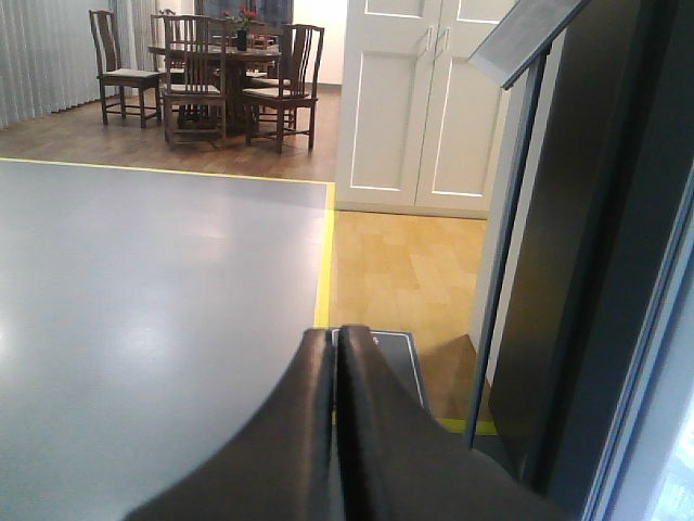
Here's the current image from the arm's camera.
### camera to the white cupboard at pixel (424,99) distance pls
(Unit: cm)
It's about 302.7 cm away.

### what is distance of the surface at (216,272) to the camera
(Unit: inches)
Close to 93.7 in.

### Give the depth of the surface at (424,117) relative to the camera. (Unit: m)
3.068 m.

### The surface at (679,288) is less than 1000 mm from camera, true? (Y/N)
Y

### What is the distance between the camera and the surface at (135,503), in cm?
Roughly 123.8 cm from the viewpoint.

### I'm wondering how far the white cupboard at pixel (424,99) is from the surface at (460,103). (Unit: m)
Roughly 0.202 m in a straight line.

